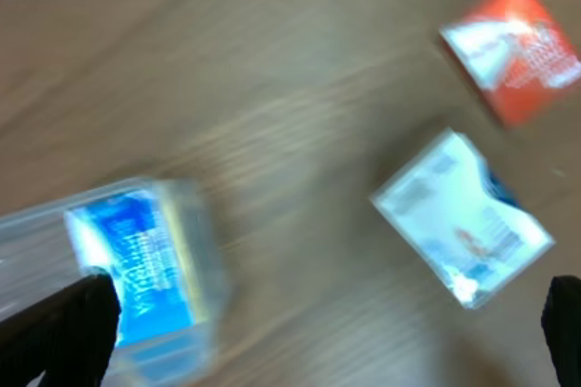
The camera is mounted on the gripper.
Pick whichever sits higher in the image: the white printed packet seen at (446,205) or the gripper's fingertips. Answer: the white printed packet seen at (446,205)
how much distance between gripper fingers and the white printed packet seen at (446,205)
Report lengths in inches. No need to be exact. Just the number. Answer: 10
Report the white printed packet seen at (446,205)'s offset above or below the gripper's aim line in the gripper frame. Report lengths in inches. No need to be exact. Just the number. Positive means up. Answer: -4
